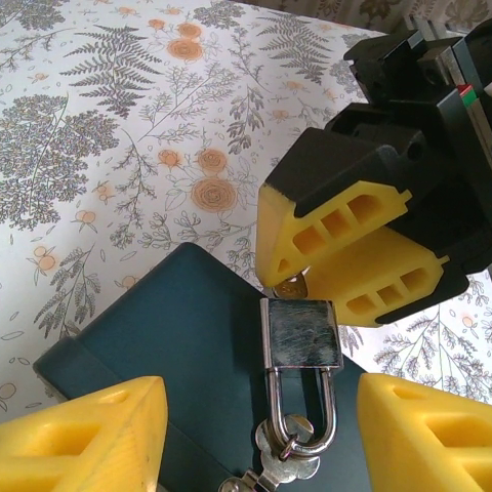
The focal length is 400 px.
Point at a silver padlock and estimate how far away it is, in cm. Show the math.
Pixel: (299, 327)
Endpoints: (299, 299), (308, 457)
Size in the image = √((308 - 299)² + (457 - 299)²) = 158 px
True size ≈ 5.2 cm
Depth = focal length · true size / size in the image = 400 · 5.2 / 158 = 13.2 cm
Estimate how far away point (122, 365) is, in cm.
13.7
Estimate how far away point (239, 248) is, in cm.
32.5
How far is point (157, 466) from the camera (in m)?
0.086
